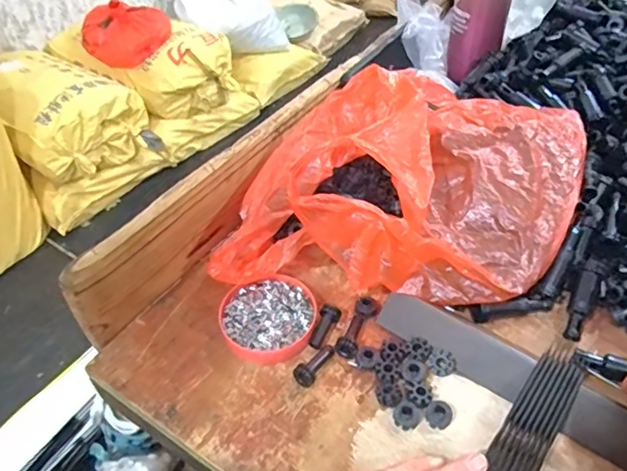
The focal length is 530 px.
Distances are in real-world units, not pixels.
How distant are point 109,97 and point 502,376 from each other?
1.597m

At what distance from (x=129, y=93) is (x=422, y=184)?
5.094 ft

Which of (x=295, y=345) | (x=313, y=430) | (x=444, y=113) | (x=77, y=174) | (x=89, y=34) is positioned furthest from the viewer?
(x=89, y=34)

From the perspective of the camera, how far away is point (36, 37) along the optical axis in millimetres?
2048

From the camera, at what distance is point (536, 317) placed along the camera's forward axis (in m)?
0.455

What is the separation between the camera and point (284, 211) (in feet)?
1.591

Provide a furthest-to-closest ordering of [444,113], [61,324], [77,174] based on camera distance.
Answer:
1. [77,174]
2. [61,324]
3. [444,113]

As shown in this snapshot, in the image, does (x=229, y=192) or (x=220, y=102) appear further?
(x=220, y=102)

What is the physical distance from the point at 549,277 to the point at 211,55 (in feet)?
5.449

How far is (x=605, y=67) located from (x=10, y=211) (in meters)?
1.591

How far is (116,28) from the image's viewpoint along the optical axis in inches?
72.48

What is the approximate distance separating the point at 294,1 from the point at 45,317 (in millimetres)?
1699

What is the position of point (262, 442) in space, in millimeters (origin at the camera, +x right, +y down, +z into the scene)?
(-37, 151, 386)

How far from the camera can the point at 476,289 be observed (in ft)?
1.422

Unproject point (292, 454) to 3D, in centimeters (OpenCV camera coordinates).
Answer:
(-1.5, 15.6, 37.8)

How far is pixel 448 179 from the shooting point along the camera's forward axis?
0.475 metres

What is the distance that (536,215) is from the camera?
44.8 cm

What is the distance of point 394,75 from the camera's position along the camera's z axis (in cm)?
50.0

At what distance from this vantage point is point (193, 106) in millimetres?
1929

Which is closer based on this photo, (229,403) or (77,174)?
(229,403)

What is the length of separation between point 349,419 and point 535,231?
0.716ft

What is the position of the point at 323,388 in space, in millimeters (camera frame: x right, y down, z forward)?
(8, 120, 415)

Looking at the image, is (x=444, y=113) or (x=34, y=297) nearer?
(x=444, y=113)
